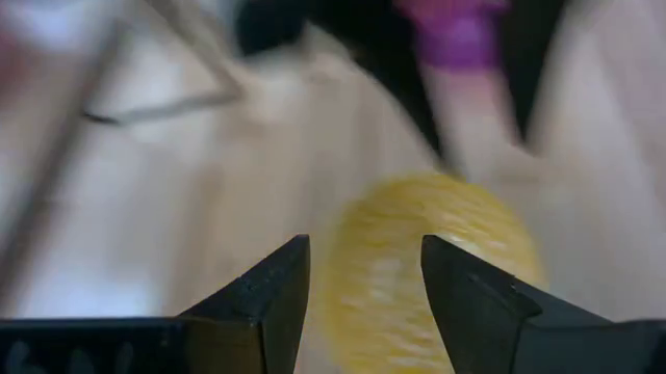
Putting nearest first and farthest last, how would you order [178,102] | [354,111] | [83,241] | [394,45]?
[394,45], [354,111], [83,241], [178,102]

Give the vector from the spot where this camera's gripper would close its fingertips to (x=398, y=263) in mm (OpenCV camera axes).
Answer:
(19, 15, 49)

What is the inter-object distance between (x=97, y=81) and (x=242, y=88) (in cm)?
27.5

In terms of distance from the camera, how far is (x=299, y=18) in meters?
0.121

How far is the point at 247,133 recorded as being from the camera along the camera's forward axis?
347 mm

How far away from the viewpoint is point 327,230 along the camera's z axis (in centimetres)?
27.0

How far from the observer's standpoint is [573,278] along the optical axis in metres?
0.202

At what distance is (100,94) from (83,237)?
23.2 centimetres

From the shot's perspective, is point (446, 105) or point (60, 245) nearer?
point (446, 105)

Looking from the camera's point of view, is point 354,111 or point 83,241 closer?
point 354,111

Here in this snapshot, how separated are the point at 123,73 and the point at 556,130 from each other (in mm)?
540

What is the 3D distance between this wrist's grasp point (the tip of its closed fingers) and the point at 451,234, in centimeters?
6.6

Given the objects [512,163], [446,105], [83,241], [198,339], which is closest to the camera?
[198,339]

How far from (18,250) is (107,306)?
0.170 m

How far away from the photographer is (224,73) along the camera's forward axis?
15.98 inches

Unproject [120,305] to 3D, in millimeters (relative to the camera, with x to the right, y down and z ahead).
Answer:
(-196, 105, 303)

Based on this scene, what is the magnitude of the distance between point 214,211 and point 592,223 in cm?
29.5

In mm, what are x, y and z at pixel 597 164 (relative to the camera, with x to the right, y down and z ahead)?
(177, -17, 225)

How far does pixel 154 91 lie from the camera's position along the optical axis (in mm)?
437

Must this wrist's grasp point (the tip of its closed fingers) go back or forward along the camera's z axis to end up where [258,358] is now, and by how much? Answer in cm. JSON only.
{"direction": "back", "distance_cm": 5.1}

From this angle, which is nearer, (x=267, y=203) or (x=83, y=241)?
(x=267, y=203)

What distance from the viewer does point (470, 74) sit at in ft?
0.954

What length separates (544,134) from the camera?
0.808 feet

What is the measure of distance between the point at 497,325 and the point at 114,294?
348 mm

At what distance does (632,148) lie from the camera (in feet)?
0.731

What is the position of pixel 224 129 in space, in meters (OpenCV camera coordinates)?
(-0.120, -0.066, 0.362)

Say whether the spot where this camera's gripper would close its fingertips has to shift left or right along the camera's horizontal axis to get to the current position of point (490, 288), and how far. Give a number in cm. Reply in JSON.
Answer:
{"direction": "right", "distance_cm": 2.2}
